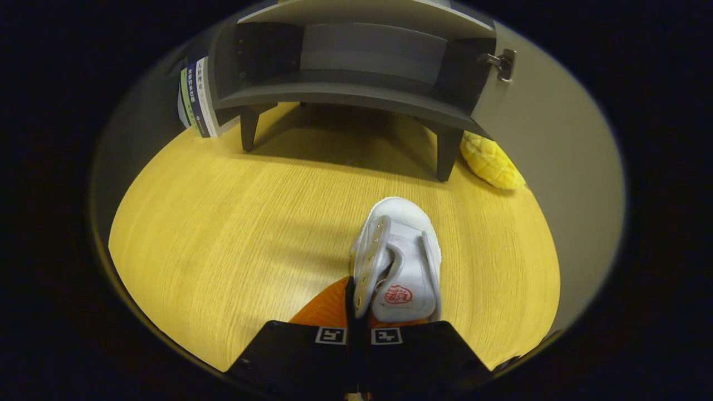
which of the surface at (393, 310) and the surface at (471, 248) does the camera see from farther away The surface at (471, 248).
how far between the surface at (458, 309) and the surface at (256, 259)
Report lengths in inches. 9.2 in.
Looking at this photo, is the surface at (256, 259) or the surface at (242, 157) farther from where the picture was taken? The surface at (242, 157).
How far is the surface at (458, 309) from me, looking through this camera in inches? 6.0 in.
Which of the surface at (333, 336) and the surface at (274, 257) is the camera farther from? The surface at (274, 257).
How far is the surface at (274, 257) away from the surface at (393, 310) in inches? 5.5 in.
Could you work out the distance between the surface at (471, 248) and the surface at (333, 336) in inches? 8.2 in.
